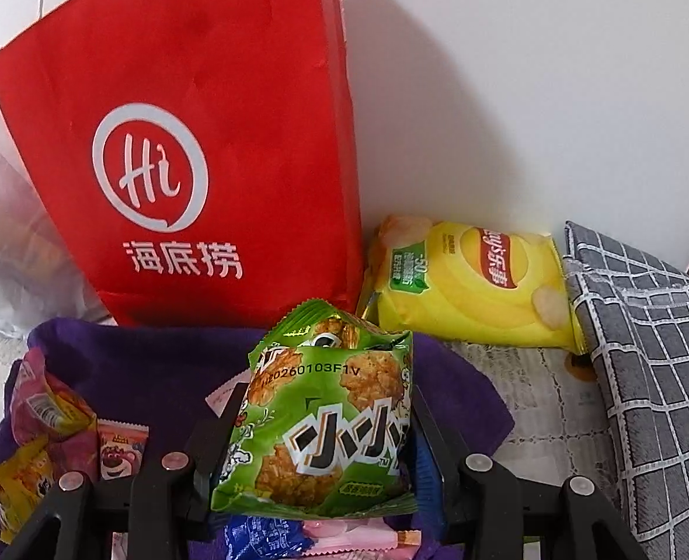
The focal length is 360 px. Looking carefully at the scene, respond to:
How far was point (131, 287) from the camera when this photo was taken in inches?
9.73

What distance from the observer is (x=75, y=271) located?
26.8 centimetres

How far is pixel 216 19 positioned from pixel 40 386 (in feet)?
0.783

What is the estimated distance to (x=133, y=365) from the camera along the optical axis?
0.248 m

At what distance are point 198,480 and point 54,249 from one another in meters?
0.304

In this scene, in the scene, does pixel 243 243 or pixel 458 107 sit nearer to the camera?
pixel 243 243

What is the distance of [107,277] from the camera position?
0.797 ft

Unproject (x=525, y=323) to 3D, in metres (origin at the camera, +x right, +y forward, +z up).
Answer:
(0.134, 0.242, -0.030)

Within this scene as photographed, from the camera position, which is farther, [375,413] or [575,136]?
[575,136]

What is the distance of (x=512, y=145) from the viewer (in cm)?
26.3

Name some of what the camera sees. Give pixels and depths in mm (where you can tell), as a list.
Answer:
- checked grey cushion (670, 383)
- red paper shopping bag (203, 149): 163 mm
- plain white wall (524, 79): 223 mm

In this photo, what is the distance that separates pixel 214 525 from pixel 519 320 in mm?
242

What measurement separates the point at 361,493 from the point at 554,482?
0.602 feet

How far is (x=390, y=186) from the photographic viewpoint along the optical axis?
301mm

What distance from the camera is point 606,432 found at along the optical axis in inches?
7.57

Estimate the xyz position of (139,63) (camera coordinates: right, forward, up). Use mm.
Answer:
(-97, 129, 107)

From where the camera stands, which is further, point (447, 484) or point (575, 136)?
point (575, 136)

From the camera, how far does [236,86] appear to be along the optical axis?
13.8cm
